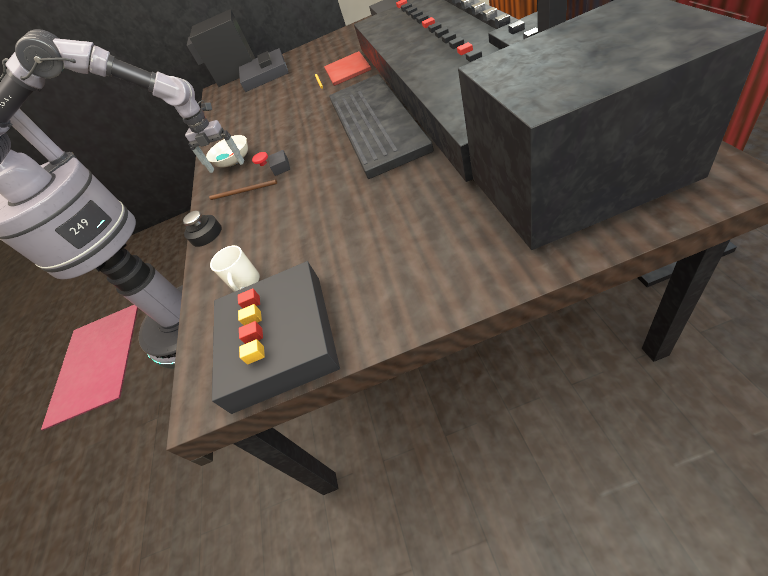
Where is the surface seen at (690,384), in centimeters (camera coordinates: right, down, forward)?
(99.9, 31.5, 129.7)

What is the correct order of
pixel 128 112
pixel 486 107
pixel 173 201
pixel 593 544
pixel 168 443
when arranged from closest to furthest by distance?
pixel 486 107
pixel 168 443
pixel 593 544
pixel 128 112
pixel 173 201

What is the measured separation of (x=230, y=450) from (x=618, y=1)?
185.5cm

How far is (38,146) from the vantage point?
1286mm

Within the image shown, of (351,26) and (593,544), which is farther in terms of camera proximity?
(351,26)

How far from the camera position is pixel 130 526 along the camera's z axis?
154.0 cm

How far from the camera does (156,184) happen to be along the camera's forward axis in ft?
8.996

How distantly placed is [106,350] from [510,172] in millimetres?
2356

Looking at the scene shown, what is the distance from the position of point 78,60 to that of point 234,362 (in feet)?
3.109

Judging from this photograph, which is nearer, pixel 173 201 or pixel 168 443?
pixel 168 443

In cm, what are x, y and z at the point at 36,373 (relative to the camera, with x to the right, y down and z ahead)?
(-198.7, 48.9, 227.5)

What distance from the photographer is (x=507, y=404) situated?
1.422 meters

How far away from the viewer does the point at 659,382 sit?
4.352 feet

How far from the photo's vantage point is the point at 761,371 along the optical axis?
1.263 m

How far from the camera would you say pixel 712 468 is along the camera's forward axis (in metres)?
1.147

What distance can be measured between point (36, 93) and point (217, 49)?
1.099m

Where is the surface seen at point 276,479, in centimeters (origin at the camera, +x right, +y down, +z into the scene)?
(-40.3, 71.8, 149.2)

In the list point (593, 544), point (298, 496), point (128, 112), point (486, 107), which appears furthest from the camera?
point (128, 112)

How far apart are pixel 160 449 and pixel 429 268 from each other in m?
1.525

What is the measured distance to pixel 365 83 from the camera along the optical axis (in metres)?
1.581

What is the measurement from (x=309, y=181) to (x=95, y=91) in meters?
1.875

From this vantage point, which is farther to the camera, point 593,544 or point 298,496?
point 298,496

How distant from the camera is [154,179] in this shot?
8.906ft
